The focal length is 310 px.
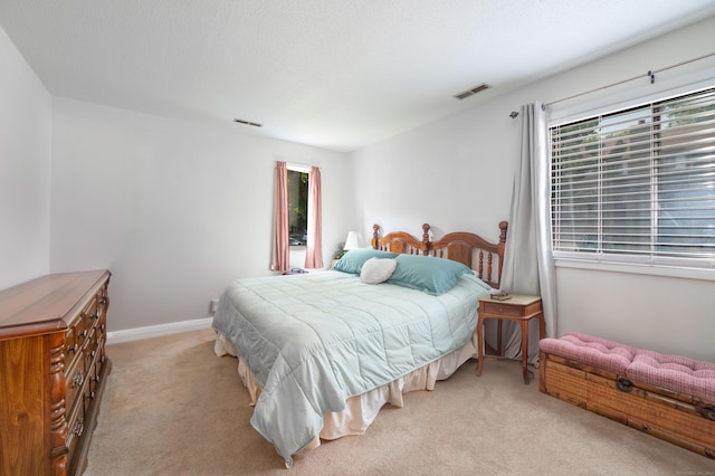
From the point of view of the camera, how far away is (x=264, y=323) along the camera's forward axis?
206cm

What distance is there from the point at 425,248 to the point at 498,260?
0.89m

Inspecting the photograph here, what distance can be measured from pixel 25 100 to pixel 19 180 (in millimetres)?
640

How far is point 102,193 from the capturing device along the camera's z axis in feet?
10.6

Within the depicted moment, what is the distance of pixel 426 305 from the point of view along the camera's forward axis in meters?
2.42

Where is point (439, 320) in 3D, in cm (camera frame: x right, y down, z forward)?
(65, 65, 241)

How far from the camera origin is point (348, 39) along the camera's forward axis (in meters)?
2.09

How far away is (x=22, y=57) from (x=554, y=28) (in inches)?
150

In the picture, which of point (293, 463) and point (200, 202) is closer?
point (293, 463)

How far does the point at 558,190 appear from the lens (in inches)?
106

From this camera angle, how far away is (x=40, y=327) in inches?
47.7

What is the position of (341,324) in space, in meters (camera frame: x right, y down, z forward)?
(-0.10, 0.55, 1.93)

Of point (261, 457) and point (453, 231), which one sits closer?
point (261, 457)

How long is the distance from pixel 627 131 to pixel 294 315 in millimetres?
2819

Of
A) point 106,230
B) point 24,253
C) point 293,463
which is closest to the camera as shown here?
point 293,463

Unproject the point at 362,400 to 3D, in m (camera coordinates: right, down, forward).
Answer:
(0.03, 1.01, 1.90)

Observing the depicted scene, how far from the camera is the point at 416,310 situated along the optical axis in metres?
2.33

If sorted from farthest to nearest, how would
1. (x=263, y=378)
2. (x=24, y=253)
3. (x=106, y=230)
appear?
(x=106, y=230) → (x=24, y=253) → (x=263, y=378)

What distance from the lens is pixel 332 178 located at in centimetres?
493

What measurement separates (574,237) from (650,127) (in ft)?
3.02

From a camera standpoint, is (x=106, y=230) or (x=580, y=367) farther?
(x=106, y=230)

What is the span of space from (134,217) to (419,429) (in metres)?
3.53

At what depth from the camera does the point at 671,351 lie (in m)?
2.05
